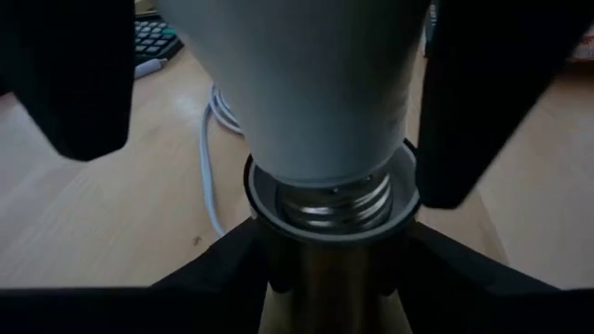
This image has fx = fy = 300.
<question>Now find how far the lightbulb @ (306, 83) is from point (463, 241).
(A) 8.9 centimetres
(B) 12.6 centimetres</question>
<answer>B</answer>
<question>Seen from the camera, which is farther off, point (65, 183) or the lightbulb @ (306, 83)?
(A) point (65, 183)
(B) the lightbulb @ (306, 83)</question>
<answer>A</answer>
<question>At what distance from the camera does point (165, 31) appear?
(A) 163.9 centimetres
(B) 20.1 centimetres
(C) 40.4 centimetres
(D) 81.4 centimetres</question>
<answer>C</answer>
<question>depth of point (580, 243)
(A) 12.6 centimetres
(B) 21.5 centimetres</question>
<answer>A</answer>
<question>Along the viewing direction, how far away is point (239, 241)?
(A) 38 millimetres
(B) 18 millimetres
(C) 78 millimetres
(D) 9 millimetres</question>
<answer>C</answer>
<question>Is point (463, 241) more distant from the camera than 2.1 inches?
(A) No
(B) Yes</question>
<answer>B</answer>
